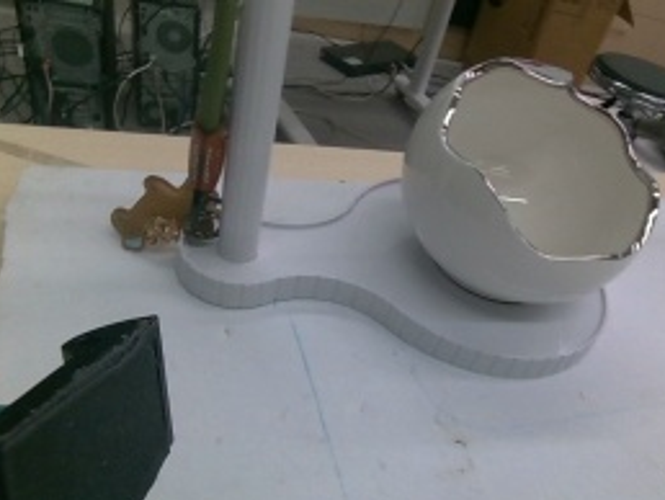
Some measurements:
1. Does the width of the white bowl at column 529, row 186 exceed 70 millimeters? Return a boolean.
true
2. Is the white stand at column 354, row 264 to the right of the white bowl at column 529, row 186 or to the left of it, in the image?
left
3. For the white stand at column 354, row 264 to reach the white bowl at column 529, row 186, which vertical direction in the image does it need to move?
up
